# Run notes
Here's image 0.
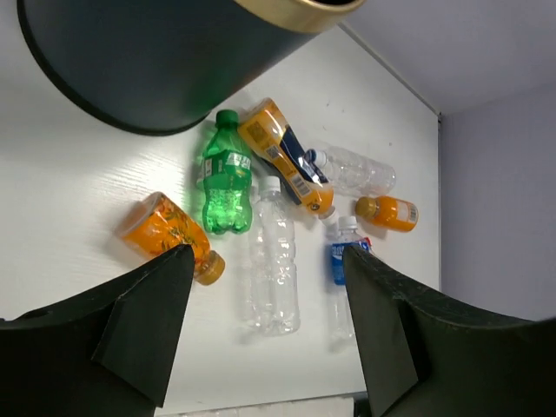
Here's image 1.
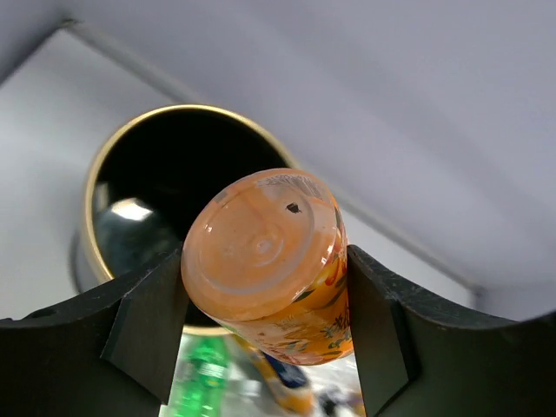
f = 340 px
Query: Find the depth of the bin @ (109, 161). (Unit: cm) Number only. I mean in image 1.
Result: 29.2
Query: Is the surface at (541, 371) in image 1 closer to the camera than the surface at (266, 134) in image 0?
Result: Yes.
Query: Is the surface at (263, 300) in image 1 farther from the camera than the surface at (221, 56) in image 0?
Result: No.
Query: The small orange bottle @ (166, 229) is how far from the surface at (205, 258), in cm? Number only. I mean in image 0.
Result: 5.9
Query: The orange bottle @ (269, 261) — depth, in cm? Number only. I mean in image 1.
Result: 11.6
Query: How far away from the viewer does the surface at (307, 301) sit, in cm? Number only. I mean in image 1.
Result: 11.0
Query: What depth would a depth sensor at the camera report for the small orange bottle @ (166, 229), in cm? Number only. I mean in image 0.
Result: 34.3
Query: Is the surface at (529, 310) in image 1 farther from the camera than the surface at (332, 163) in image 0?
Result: Yes.
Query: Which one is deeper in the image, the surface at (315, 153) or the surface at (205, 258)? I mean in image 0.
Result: surface at (315, 153)
